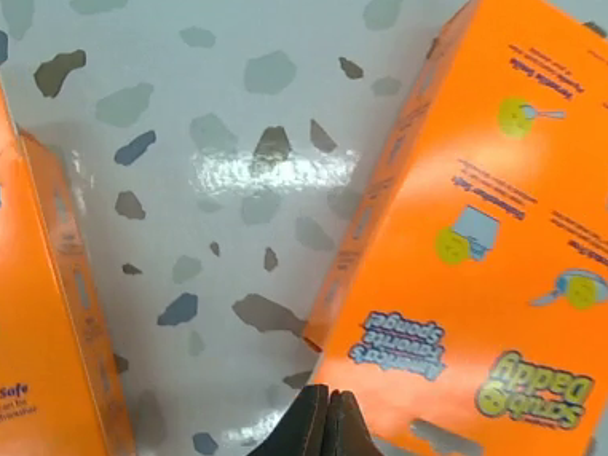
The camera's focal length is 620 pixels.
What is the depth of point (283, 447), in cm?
10.5
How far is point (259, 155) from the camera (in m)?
0.22
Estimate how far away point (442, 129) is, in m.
0.20
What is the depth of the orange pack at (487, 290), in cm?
20.4
